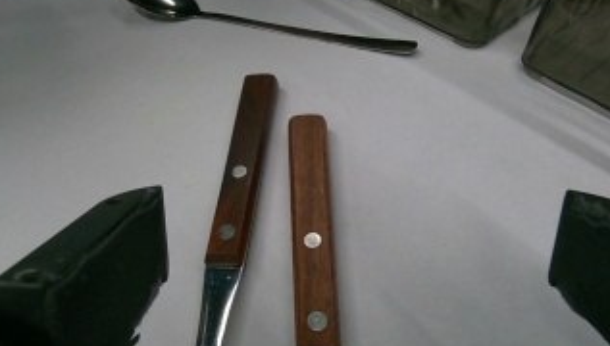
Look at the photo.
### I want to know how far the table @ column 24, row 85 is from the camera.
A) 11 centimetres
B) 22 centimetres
B

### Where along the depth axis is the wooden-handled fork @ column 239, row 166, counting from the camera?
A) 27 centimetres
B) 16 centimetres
B

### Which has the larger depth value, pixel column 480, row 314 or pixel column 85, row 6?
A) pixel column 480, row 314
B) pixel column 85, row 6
B

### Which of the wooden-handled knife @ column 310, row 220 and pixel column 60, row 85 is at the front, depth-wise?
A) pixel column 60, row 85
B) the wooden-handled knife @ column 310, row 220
B

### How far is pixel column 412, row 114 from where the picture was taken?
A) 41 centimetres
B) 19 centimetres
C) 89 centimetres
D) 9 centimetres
B

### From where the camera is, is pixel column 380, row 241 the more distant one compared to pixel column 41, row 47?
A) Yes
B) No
B

